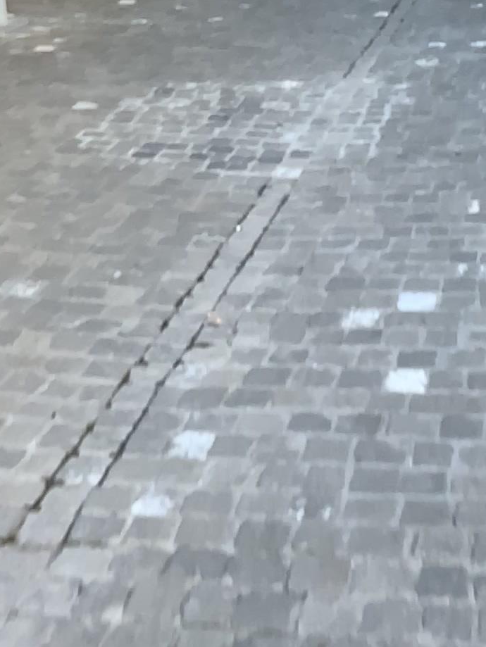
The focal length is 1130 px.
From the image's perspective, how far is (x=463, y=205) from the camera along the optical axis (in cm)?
365

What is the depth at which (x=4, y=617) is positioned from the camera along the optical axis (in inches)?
78.6

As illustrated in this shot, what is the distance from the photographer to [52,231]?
3693 mm

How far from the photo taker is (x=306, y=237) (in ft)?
11.5

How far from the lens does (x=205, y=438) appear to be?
2.49 m

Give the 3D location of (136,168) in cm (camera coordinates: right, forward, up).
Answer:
(-40, 424, 58)

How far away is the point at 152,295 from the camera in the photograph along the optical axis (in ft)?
10.5

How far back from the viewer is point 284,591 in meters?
1.99

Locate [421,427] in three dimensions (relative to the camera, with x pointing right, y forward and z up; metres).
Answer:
(0.39, 2.43, -0.22)

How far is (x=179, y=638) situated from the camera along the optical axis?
1.90 metres

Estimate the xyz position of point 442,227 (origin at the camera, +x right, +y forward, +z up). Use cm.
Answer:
(62, 350, 30)

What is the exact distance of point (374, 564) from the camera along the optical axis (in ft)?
6.64
